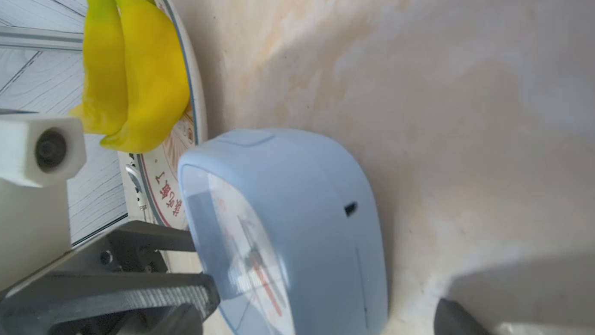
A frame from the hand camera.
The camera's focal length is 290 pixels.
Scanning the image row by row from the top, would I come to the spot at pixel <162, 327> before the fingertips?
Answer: No.
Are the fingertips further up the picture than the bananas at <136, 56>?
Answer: No.
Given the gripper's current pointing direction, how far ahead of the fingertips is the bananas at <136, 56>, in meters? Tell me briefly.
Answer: The bananas at <136, 56>: 0.119 m.
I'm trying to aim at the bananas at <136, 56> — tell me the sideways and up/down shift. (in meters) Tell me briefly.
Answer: That's 0.116 m to the left and 0.052 m up.
